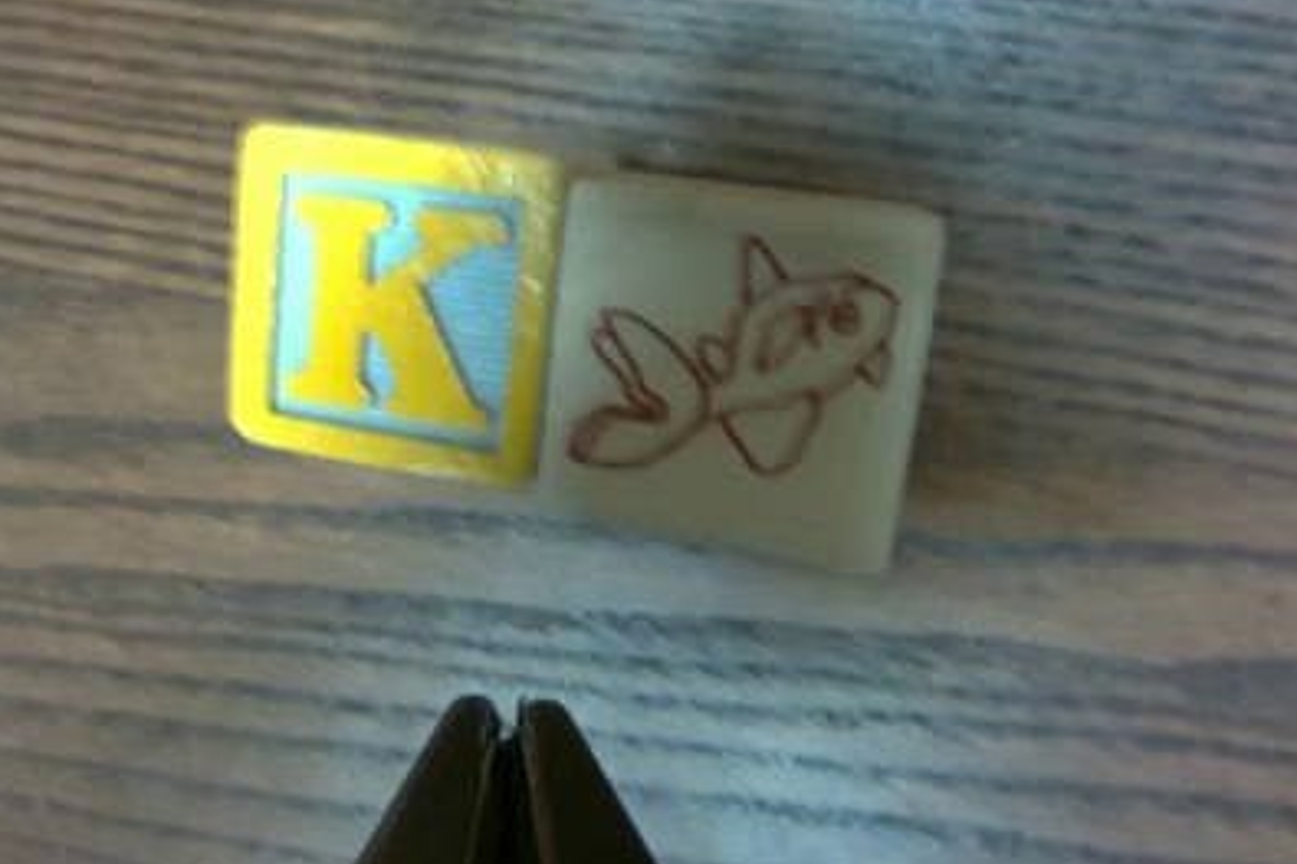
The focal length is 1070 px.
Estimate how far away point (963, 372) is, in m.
0.112
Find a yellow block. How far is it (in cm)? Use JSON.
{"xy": [392, 225], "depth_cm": 9.3}
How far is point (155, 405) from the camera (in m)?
0.139
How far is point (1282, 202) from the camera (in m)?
0.101
